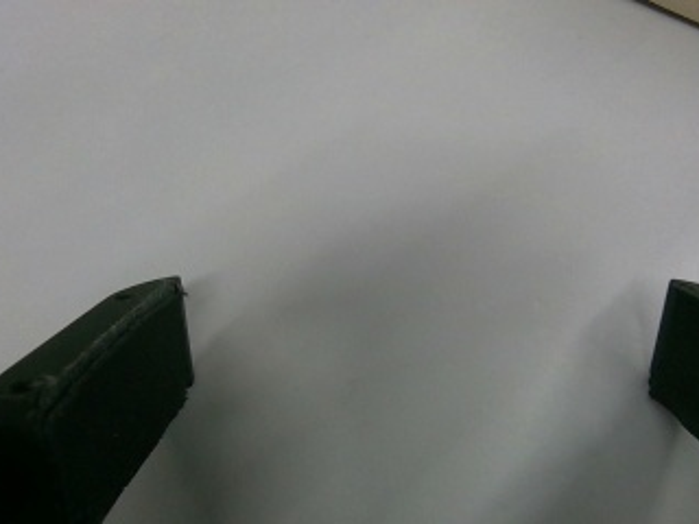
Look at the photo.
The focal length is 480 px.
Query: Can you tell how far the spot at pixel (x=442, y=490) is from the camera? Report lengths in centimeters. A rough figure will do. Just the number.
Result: 10
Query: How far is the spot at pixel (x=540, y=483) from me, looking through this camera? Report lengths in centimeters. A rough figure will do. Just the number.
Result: 10
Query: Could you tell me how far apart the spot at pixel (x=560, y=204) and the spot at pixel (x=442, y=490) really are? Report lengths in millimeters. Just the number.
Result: 83
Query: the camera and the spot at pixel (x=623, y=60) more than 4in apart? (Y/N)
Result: Y
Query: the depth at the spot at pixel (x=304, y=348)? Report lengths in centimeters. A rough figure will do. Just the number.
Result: 12
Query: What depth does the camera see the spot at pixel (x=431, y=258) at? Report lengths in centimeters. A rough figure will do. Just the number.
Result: 13
